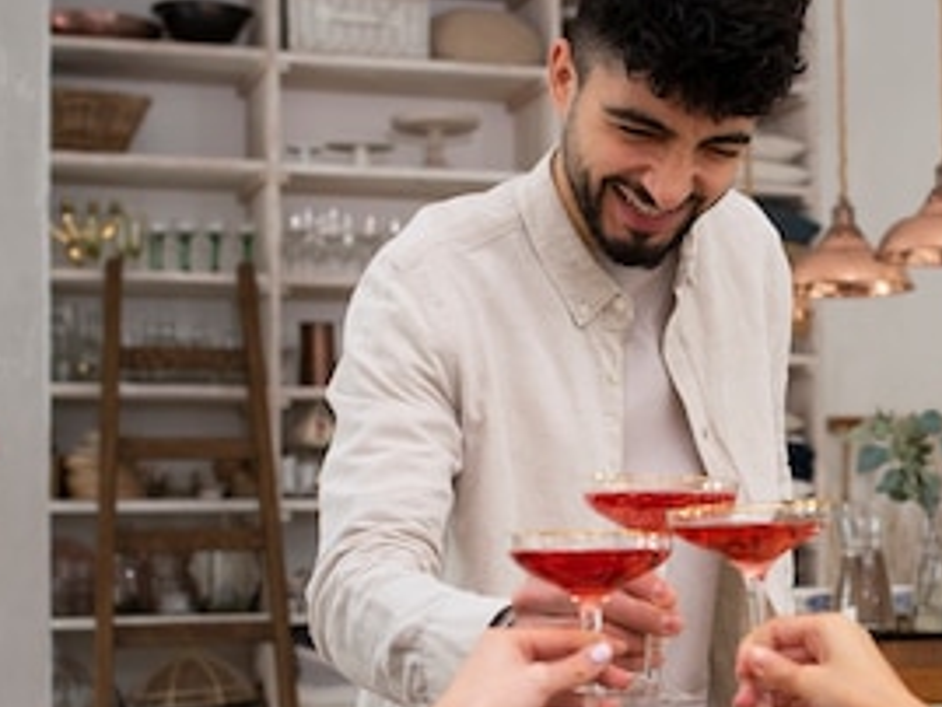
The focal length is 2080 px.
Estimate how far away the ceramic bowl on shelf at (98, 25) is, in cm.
652.0
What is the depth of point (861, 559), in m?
5.23
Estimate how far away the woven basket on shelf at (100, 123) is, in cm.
650.8
